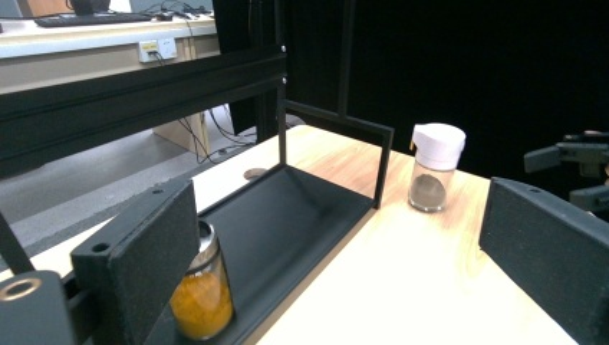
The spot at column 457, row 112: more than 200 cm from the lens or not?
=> No.
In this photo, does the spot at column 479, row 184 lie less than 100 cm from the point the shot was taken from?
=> Yes.
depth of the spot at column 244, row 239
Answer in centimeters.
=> 43.7
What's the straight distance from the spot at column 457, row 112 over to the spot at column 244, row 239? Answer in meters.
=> 0.716
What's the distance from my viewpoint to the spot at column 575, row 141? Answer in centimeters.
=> 42.1
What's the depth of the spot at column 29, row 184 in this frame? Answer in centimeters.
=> 165.2
